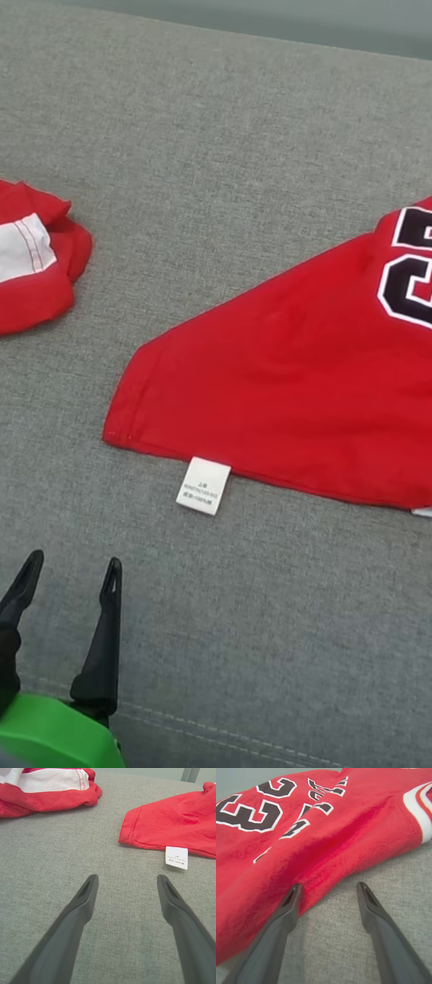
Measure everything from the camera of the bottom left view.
Query: Quick check: the label at pixel (176, 857) wider than 1.6 in?
Result: Nope.
Query: Q: distance between the label at pixel (176, 857) and the shorts at pixel (21, 792), in inches? Roughly is fine. Tell me briefly.
Result: The distance from the label at pixel (176, 857) to the shorts at pixel (21, 792) is 9 in.
